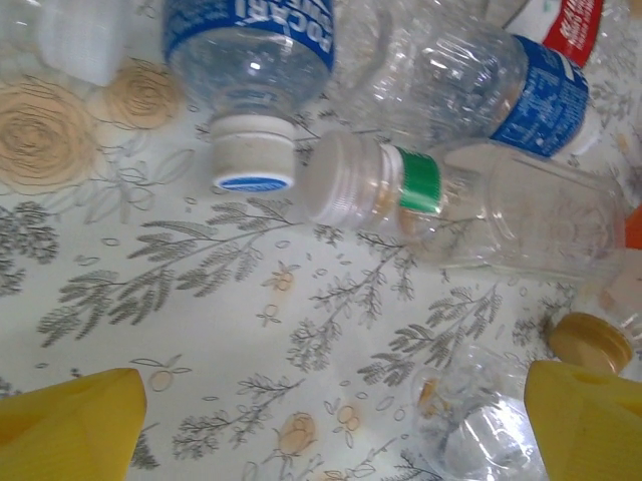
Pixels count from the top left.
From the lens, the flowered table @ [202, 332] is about 163 millimetres away.
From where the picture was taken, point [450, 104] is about 171 millimetres away.
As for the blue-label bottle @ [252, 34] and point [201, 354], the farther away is point [201, 354].
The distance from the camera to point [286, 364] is 178 millimetres.
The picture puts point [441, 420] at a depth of 213 millimetres.
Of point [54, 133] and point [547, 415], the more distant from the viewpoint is point [54, 133].
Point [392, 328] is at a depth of 205 millimetres.
